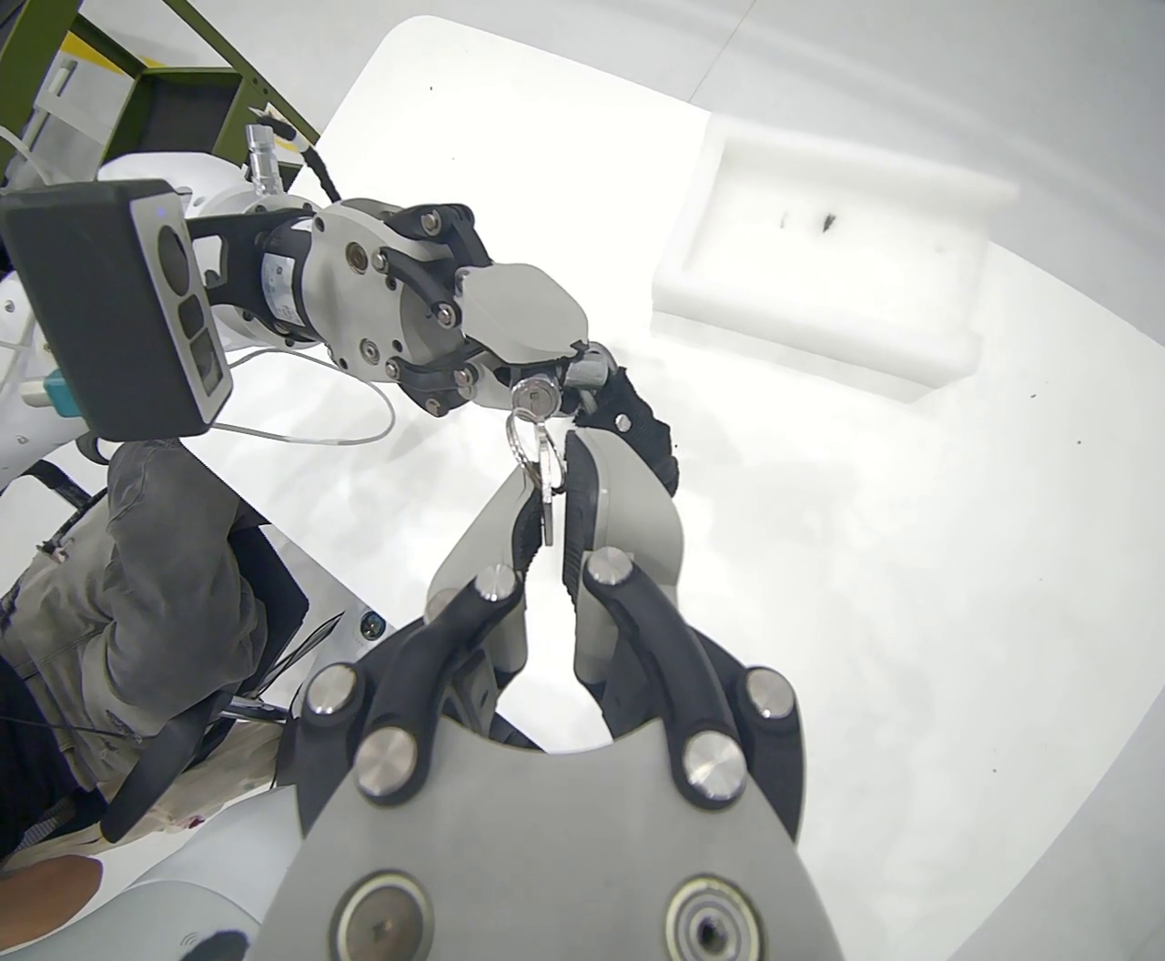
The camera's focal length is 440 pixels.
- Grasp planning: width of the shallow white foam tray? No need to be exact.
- 166 mm
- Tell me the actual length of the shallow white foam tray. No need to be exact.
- 256 mm
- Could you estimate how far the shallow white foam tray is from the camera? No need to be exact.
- 352 mm
